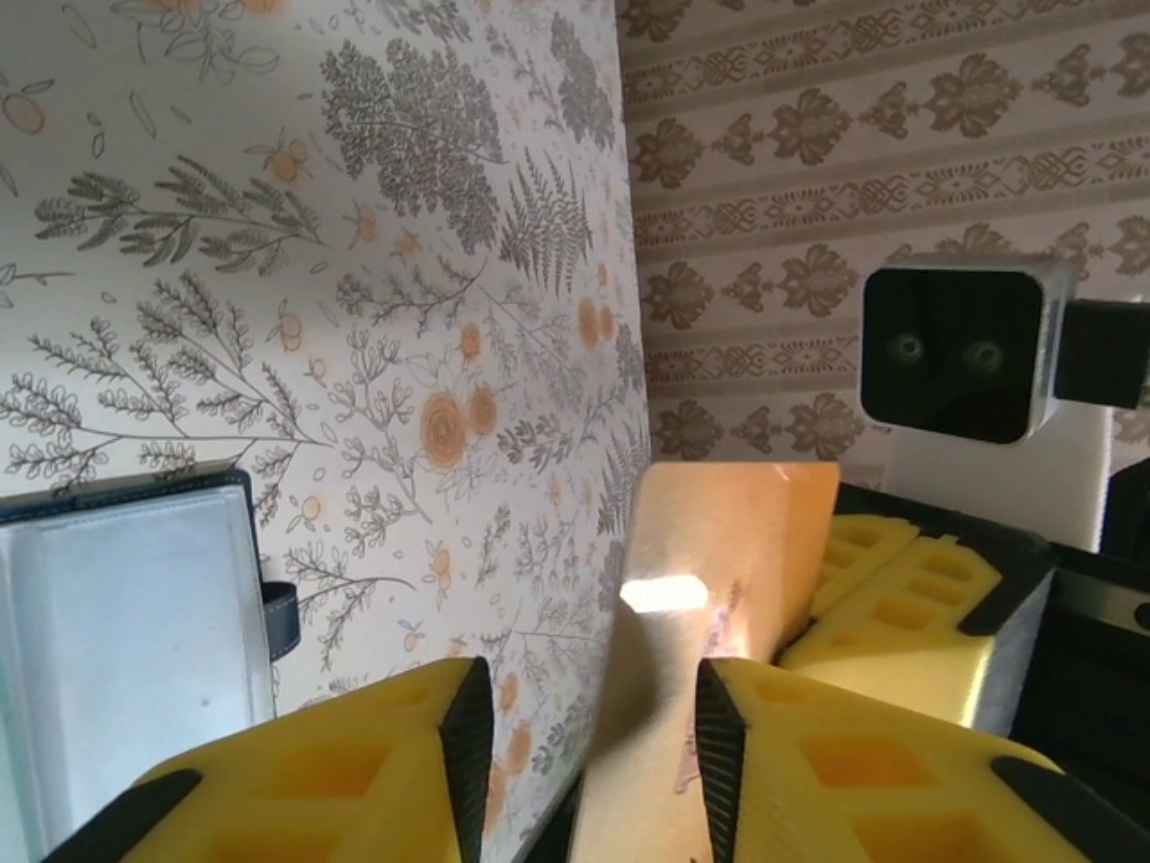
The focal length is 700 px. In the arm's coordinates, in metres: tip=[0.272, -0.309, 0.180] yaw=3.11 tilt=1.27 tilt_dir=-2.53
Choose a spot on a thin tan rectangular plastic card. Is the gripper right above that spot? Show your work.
Thin tan rectangular plastic card: pixel (728, 540)
Going straight down, the gripper lands at: (594, 688)
Gap right in the picture ≈ 0.006 m
Gap up in the picture ≈ 0.019 m
Picture right, in the arm's axes = (cos(yaw), sin(yaw)) = (cos(3.11), sin(3.11)) = (-1.000, 0.032)
Picture up, in the arm's axes = (-sin(yaw), cos(yaw)) = (-0.032, -1.000)
Move = gap right · picture right + gap up · picture up = 0.006 · (-1.000, 0.032) + 0.019 · (-0.032, -1.000) = (-0.007, -0.019) m
Goal = tip + move = (0.272, -0.309) + (-0.007, -0.019) = (0.265, -0.328) m
Distance to move = √((-0.007)² + (-0.019)²) = 0.02025 m
Lined up (within 0.02 m)? 0.02025 ≥ 0.02, so no
